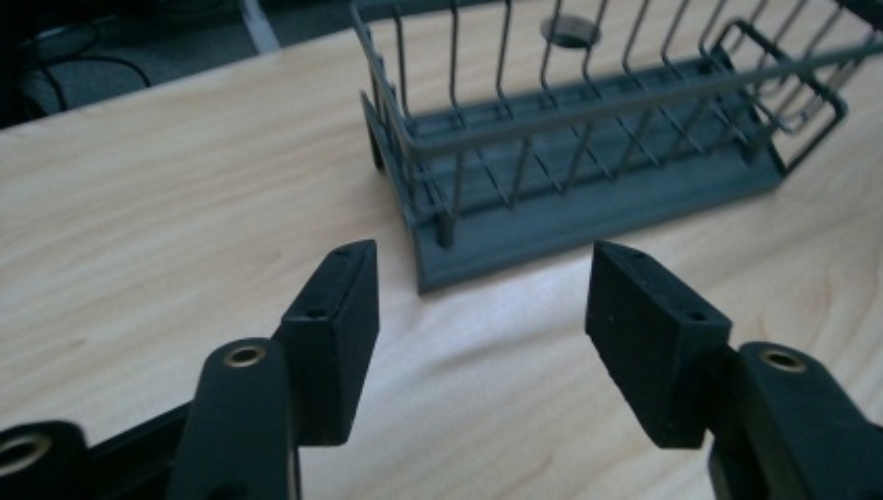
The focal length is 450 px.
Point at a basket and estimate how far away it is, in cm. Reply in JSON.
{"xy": [577, 119], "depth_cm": 18.8}
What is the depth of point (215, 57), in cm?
133.6
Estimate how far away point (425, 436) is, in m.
0.197
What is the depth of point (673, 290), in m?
0.079
